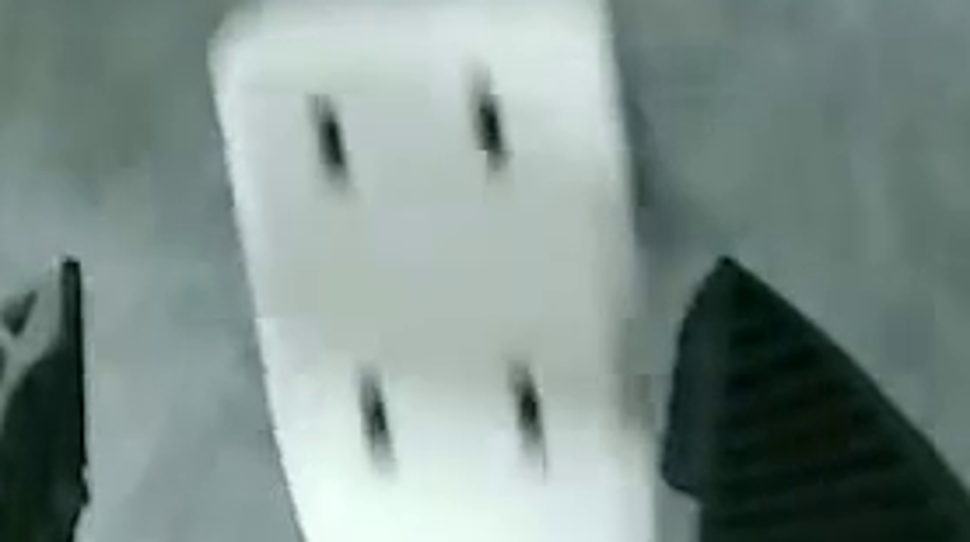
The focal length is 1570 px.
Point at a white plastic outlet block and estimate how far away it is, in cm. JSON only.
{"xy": [421, 110], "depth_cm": 12.1}
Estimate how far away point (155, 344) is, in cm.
15.1
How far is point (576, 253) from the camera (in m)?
0.120
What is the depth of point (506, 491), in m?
0.125
